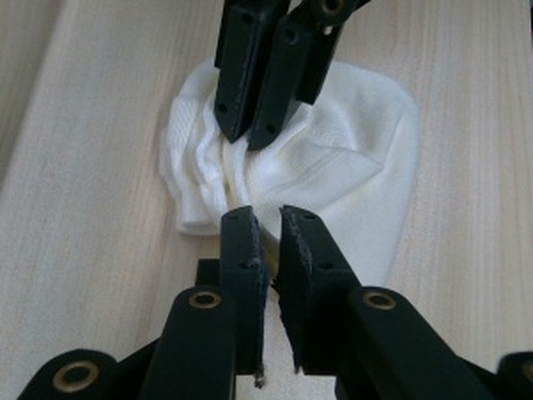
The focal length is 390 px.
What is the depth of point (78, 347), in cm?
12.3
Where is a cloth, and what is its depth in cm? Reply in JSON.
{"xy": [333, 169], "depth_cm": 10.4}
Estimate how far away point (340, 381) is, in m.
0.073
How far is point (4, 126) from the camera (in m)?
0.136
